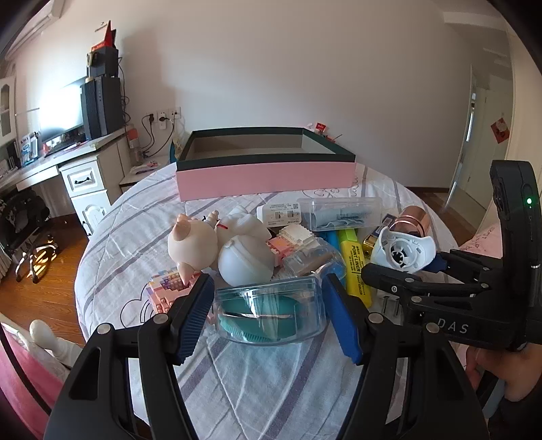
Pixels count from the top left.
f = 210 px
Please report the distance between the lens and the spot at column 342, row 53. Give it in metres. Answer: 1.151 metres.
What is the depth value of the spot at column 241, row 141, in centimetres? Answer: 48.2 centimetres.
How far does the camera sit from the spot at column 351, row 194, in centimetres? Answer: 32.0 centimetres.
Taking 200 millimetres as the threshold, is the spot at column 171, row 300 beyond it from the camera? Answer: No.
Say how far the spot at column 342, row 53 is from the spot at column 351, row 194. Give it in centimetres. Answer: 160.1 centimetres.
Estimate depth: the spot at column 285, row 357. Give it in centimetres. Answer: 11.8 centimetres.
